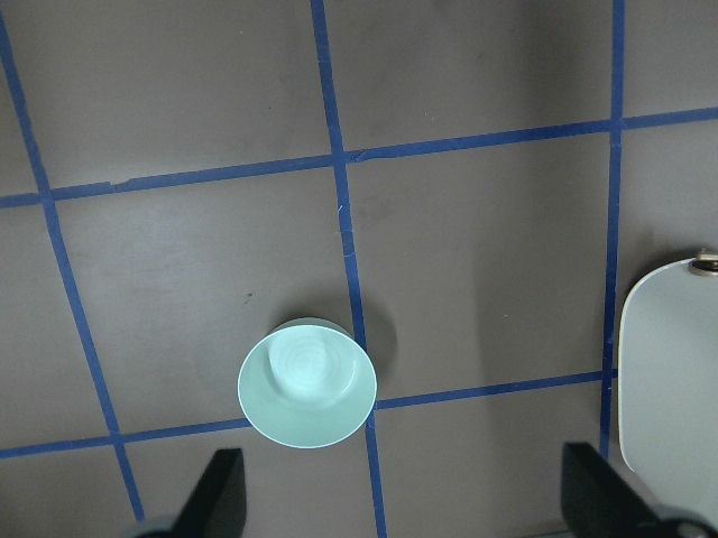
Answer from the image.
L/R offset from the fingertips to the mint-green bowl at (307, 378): Left by 6.4 cm
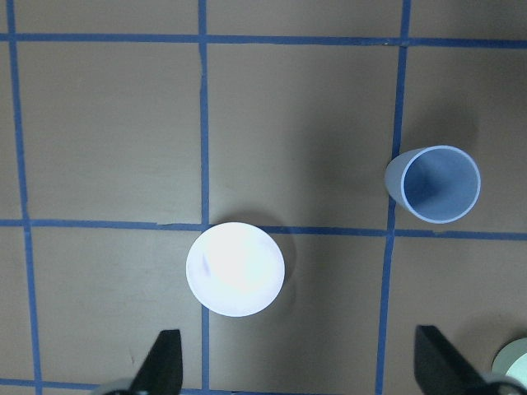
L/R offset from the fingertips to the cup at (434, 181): Right by 19.5 cm
